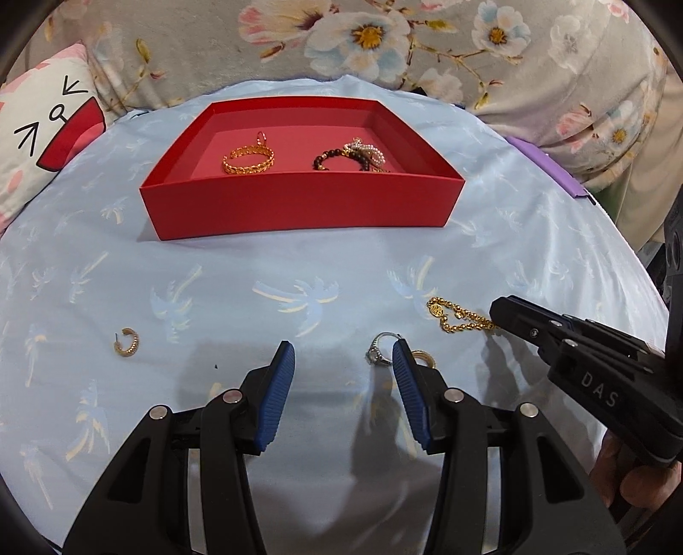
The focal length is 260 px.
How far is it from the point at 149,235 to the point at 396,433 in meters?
0.222

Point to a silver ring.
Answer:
[381, 351]

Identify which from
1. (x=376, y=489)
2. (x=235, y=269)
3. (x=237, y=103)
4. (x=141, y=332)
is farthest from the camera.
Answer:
(x=237, y=103)

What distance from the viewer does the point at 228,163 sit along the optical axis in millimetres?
234

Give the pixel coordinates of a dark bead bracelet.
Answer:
[331, 159]

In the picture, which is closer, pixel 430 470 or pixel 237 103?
pixel 430 470

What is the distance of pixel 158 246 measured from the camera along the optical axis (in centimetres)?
16.3

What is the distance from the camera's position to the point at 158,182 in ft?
0.510

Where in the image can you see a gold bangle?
[249,160]

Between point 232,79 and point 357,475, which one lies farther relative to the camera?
point 232,79

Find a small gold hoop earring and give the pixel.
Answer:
(127, 343)

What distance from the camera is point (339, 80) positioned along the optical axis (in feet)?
1.477

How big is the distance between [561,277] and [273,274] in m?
0.275

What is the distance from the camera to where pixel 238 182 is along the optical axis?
0.490 feet

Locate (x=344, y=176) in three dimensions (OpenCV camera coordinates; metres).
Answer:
(0.002, -0.065, 0.161)

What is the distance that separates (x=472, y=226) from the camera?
0.229 metres

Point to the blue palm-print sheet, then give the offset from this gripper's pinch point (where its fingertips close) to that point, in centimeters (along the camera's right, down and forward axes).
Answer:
[299, 273], offset (-2.7, -3.7, 3.5)

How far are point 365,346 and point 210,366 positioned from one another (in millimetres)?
84

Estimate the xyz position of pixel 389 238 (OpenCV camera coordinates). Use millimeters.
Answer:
(37, -30, 198)

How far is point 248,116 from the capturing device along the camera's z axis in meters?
0.305

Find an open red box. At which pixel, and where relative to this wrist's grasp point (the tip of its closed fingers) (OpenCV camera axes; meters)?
(299, 209), offset (-0.029, -0.082, 0.046)

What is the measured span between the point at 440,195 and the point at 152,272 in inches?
8.72

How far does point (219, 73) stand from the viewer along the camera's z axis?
38.7 cm
